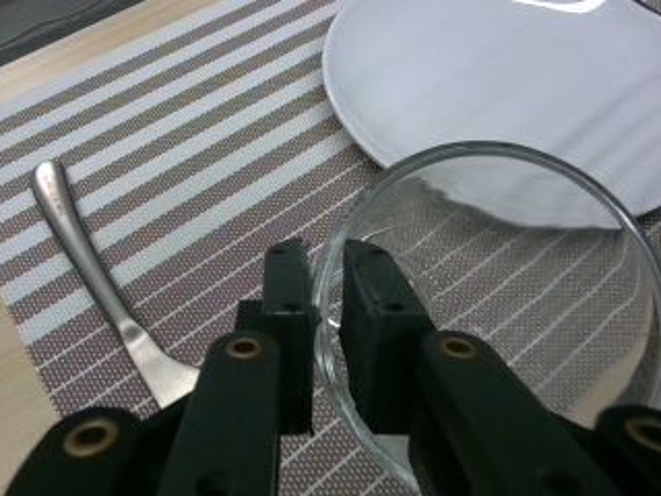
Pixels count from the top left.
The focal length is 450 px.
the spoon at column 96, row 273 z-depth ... 19 centimetres.
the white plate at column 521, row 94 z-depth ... 26 centimetres.
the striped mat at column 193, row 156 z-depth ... 23 centimetres.
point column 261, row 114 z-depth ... 25 centimetres.
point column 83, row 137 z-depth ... 23 centimetres.
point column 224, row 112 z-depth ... 24 centimetres.
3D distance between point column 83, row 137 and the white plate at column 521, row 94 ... 24 centimetres.
